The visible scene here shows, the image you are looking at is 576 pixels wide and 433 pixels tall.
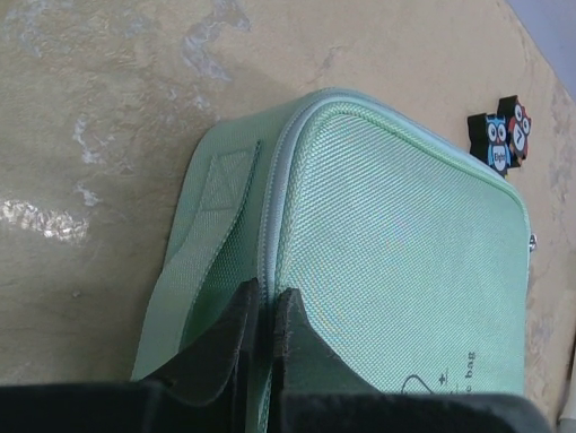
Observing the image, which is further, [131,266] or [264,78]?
[264,78]

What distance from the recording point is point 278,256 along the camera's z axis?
0.474 ft

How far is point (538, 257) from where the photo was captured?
0.543m

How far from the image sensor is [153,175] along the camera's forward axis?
21.3 centimetres

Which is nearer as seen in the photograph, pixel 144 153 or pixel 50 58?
pixel 50 58

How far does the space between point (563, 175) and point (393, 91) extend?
41.1 cm

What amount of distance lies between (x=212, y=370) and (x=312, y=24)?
0.263 meters

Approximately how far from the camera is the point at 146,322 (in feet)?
0.602

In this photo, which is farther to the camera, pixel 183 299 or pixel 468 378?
pixel 468 378

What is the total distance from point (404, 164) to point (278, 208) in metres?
0.077

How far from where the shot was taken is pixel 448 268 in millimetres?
217

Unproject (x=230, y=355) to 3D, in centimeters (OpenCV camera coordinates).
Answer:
(-1.1, 2.8, 8.8)

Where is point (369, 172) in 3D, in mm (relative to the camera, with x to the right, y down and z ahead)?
(33, -18, 180)

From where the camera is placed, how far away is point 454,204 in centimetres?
22.3

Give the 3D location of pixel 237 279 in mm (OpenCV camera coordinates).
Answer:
(-17, 22, 151)

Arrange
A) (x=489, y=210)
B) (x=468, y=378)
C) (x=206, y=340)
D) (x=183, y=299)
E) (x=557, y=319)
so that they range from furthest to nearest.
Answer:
(x=557, y=319), (x=489, y=210), (x=468, y=378), (x=183, y=299), (x=206, y=340)

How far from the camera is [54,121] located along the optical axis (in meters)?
0.186

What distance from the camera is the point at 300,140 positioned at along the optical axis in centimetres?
15.7

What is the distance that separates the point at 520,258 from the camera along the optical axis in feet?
0.884

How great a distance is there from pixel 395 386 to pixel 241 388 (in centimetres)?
12.5

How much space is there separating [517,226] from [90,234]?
9.46 inches

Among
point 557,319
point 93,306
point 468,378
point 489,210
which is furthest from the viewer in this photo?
point 557,319

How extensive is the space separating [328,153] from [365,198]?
2.7 centimetres
